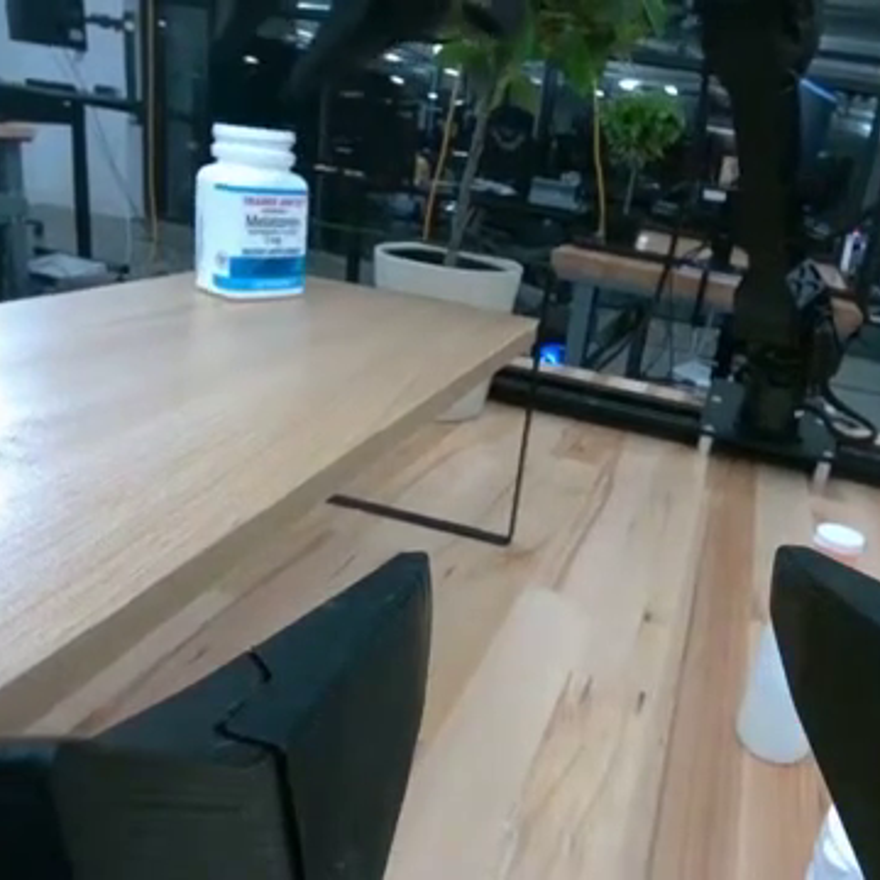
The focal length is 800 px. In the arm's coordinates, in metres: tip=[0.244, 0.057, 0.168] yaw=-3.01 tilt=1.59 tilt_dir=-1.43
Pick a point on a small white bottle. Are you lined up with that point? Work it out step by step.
Small white bottle: at (253, 194)
Where the gripper would land if lowered vertically: (554, 812)
Offset right in the image ≈ -0.153 m
Offset up in the image ≈ 0.310 m
Image right, in the arm's axes = (cos(yaw), sin(yaw)) = (cos(-3.01), sin(-3.01)) = (-0.991, -0.131)
Image up, in the arm's axes = (-sin(yaw), cos(yaw)) = (0.131, -0.991)
Move = offset right × image right + offset up × image up = -0.153 × (-0.991, -0.131) + 0.310 × (0.131, -0.991) = (0.192, -0.287) m
New position = tip + move = (0.244, 0.057) + (0.192, -0.287) = (0.436, -0.230) m
Length of the move = √(0.192² + (-0.287)²) = 0.345 m
Lined up (within 0.02 m)? 0.345 ≥ 0.02, so no
